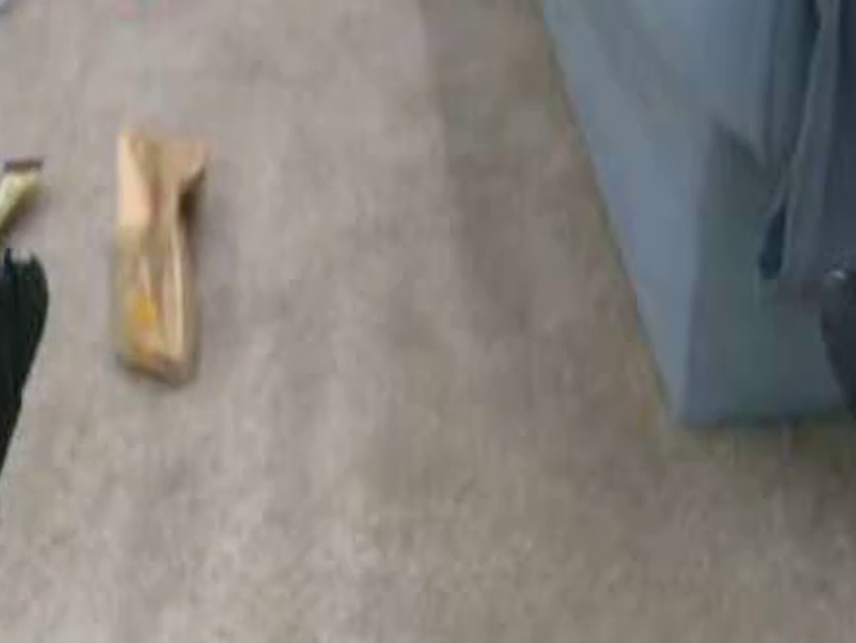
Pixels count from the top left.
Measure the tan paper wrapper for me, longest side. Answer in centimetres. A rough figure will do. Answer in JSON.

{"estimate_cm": 17}

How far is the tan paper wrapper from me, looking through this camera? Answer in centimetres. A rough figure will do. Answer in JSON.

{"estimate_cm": 75}

